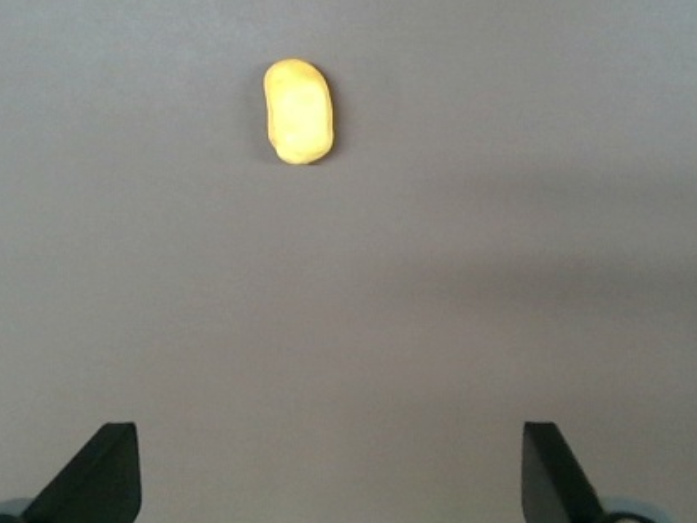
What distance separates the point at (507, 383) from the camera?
Roughly 25.8 in
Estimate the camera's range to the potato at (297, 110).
Roughly 21.7 in
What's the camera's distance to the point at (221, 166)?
Roughly 24.3 in
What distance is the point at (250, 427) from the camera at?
Roughly 27.0 in
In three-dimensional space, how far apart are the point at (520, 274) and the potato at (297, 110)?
Roughly 10.3 in
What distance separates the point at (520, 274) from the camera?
Roughly 24.7 in
